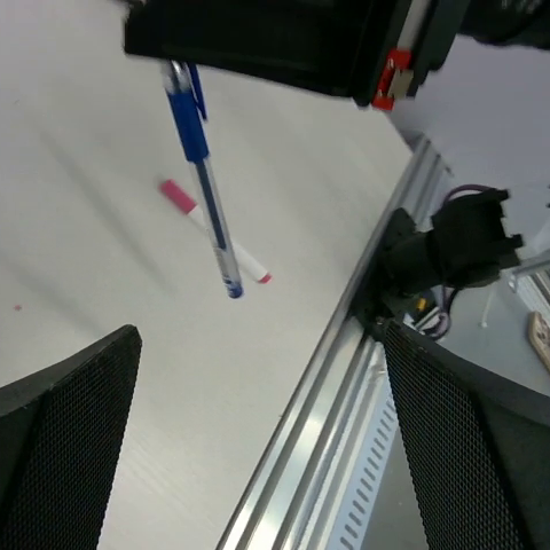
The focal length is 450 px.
In which direction and by how much should the end effector translate sideways to align with the blue pen?
2.8 centimeters to the left.

How far must the jaws travel forward to reach the level of the blue pen?
7.7 centimeters from the fingertips.

